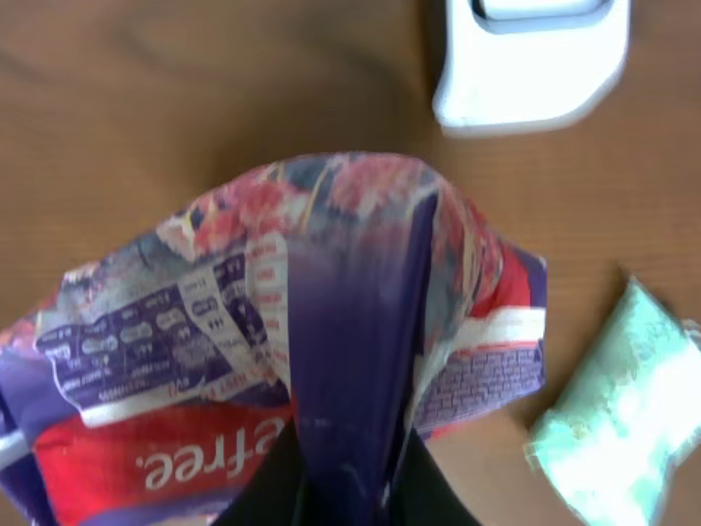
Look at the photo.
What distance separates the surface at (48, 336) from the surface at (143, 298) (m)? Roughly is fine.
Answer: 0.02
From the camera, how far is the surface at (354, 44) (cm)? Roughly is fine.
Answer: 28
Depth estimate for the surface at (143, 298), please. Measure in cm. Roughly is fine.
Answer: 10
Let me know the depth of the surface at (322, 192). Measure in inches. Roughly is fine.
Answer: 3
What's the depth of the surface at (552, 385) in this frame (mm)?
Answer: 275
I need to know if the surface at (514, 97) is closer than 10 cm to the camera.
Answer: nope
